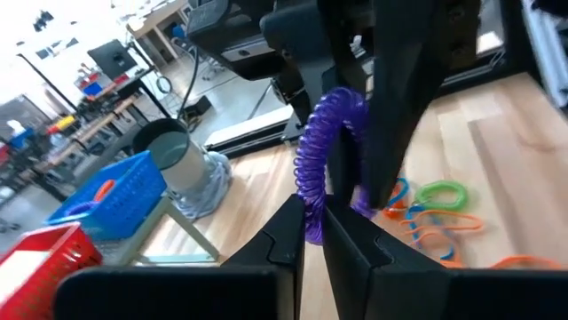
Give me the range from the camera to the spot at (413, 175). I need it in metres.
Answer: 0.392
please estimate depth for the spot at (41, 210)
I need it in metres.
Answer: 3.308
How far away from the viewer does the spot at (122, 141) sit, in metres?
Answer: 3.338
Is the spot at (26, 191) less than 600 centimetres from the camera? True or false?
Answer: true
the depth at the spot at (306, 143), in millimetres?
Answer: 97
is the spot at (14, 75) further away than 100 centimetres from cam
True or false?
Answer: true
